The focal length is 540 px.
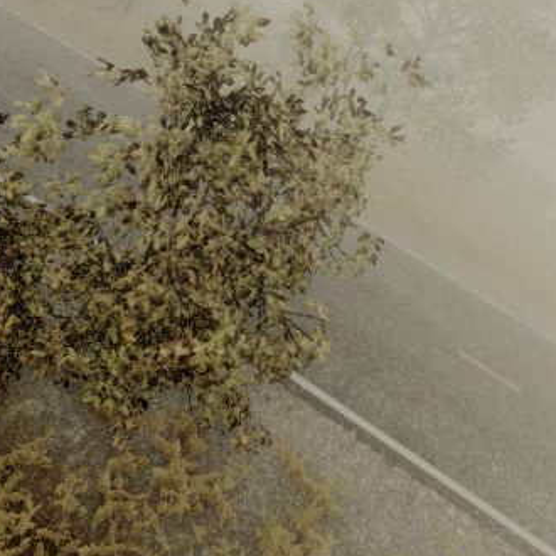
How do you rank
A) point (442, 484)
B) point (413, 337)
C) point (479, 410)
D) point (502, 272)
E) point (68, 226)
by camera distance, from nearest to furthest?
point (68, 226), point (442, 484), point (479, 410), point (413, 337), point (502, 272)

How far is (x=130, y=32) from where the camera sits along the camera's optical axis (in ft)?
63.8

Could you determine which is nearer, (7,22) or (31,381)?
(31,381)

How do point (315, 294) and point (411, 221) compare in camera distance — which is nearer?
point (315, 294)

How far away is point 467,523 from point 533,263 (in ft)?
38.3

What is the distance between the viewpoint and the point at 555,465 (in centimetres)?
1113

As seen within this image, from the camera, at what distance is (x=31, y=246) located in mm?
5101

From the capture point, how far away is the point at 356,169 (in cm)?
618

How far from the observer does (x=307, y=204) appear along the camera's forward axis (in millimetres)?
6592

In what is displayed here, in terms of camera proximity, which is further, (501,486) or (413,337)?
(413,337)

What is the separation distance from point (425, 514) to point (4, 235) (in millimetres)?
7478

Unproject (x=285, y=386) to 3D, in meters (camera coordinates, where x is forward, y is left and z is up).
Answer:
(9.59, -0.10, -1.76)

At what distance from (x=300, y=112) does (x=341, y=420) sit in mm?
5917

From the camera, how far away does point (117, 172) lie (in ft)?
16.7

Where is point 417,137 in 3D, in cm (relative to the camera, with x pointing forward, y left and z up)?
(2608, -679, 704)

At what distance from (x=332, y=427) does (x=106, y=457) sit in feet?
12.5

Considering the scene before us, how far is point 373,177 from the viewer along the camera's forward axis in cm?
1927

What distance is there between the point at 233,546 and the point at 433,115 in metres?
14.4

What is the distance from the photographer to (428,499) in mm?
9327

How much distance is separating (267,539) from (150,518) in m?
1.46

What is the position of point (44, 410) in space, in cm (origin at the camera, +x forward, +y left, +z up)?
(729, 308, -168)

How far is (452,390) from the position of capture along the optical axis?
37.4 ft

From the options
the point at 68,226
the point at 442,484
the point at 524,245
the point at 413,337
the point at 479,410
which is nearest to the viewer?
the point at 68,226
